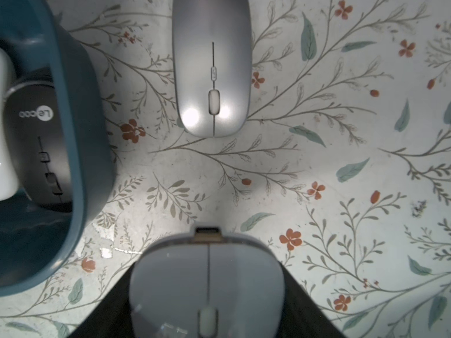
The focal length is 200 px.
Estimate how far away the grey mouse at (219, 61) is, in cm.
14.3
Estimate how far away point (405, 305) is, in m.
0.186
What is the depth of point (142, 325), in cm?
6.8
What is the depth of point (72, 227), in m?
0.100
